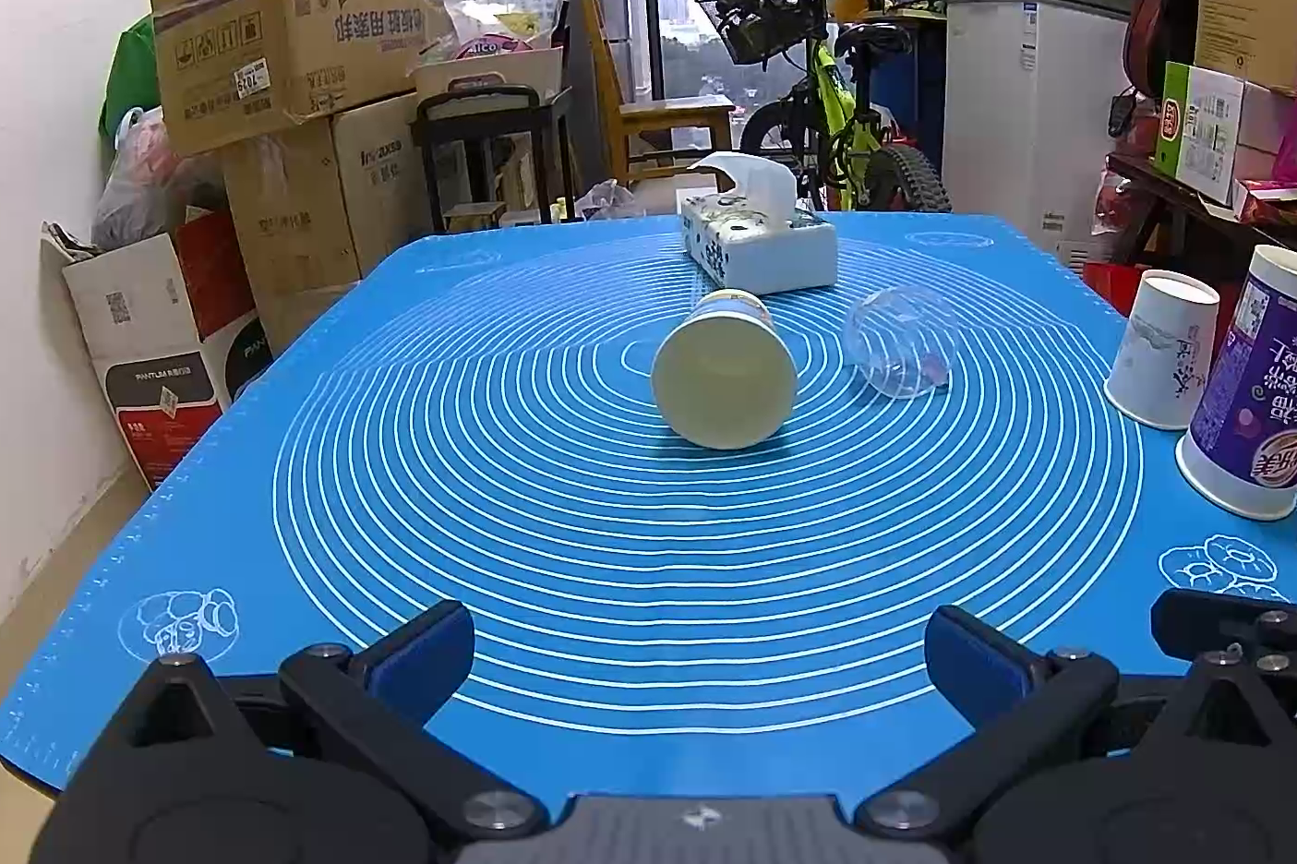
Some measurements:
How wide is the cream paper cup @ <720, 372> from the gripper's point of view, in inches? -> 2.6 inches
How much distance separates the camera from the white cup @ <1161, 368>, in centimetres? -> 32.7 centimetres
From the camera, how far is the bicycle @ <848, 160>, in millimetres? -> 1101 millimetres
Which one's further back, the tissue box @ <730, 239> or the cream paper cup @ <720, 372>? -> the tissue box
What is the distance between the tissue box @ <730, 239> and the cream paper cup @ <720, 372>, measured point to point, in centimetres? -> 19.4 centimetres
